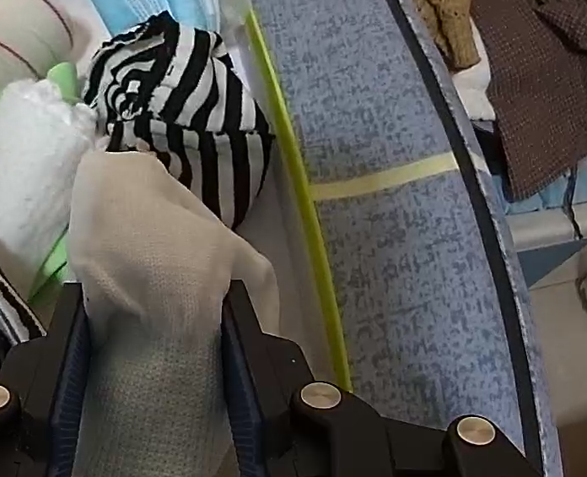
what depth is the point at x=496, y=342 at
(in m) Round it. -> Approximately 0.15 m
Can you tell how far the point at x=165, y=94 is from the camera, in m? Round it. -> Approximately 0.15 m
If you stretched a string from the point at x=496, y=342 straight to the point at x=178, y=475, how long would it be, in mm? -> Approximately 103 mm
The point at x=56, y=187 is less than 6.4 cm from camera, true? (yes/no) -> No
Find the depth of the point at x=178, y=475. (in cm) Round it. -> Approximately 10 cm
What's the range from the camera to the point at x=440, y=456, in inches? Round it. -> Approximately 3 in
